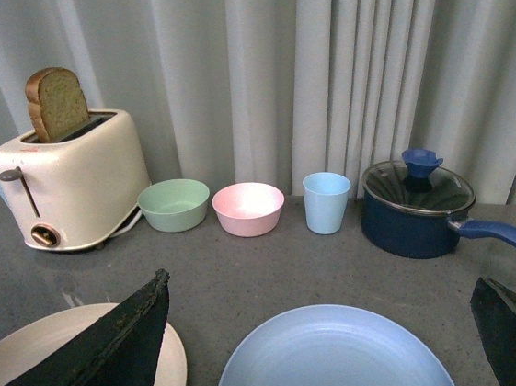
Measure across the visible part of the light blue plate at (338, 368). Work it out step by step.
Physical span ≈ 20.9 cm
Opposite edges: (227, 363), (441, 363)
Span in pixels = 441 − 227 = 214 px
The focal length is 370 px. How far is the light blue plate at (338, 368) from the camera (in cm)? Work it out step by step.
Distance = focal length × physical span / span in pixels = 370 × 20.9 / 214 = 36.1 cm
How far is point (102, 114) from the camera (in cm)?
62.0
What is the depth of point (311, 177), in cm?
60.1
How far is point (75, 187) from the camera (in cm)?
49.6
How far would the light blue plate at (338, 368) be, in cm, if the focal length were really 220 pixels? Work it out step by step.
Distance = focal length × physical span / span in pixels = 220 × 20.9 / 214 = 21.5 cm
